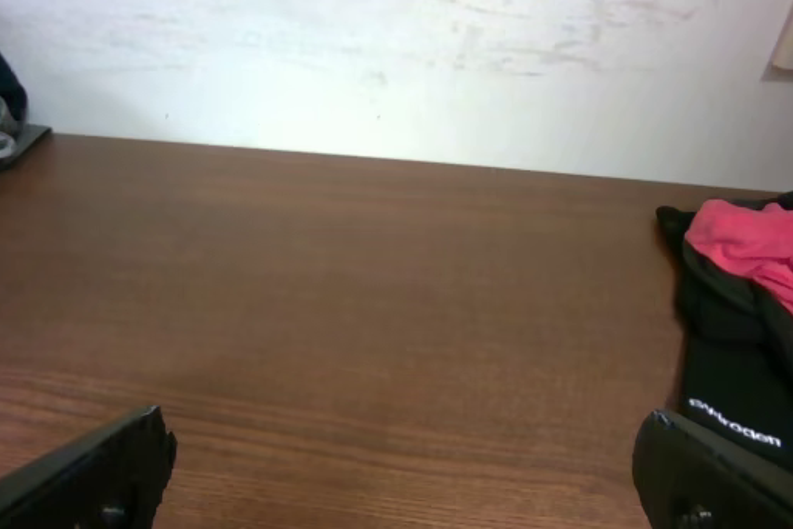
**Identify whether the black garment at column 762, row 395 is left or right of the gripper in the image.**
Right

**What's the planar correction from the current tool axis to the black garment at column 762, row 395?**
230 millimetres right, then 146 millimetres down

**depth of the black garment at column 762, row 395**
318 millimetres

